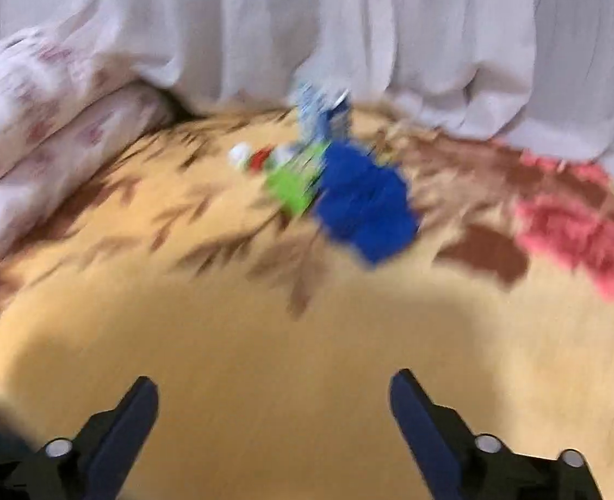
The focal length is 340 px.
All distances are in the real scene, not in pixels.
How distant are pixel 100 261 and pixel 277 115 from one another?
1.492ft

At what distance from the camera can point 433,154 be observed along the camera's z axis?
459mm

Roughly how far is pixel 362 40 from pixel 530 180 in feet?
1.073

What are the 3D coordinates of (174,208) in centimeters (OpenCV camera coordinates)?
(-15.7, -5.3, 37.8)

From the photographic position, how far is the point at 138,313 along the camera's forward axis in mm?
230

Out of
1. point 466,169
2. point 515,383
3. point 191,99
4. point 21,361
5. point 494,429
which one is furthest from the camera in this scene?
point 191,99

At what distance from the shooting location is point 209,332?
0.701 feet

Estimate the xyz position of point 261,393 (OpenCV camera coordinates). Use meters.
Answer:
(-0.025, 0.080, 0.173)

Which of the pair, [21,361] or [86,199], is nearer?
[21,361]

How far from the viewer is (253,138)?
54.3 centimetres

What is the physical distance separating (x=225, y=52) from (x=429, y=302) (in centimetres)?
56.8

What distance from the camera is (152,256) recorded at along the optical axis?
0.320 m

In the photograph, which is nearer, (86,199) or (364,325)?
(364,325)

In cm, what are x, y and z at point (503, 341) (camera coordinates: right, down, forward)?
(14.1, 5.9, 20.1)

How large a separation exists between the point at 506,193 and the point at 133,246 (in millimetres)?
453

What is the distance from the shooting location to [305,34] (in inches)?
20.31

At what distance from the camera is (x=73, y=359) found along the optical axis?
0.192m

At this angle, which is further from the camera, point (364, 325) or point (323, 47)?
point (323, 47)

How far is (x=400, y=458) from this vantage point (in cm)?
13.7

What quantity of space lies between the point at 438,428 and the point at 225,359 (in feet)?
0.484

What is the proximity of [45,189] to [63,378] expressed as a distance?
0.370m

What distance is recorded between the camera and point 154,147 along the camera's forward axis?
55.1 centimetres

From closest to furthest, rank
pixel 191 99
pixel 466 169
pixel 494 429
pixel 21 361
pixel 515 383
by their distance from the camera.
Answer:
1. pixel 494 429
2. pixel 515 383
3. pixel 21 361
4. pixel 466 169
5. pixel 191 99
